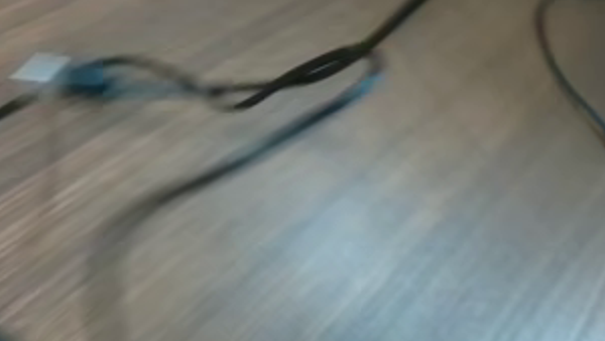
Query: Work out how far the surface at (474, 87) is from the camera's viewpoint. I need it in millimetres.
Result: It's about 471 mm away.
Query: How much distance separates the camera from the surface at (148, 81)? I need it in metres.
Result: Roughly 0.351 m.
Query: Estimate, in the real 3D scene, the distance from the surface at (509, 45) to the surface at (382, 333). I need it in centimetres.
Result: Roughly 28.0 cm.
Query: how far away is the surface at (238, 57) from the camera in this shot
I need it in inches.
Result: About 15.2 in.
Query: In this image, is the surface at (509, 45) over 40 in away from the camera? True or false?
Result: False.
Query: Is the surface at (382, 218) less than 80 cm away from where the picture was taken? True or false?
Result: True.
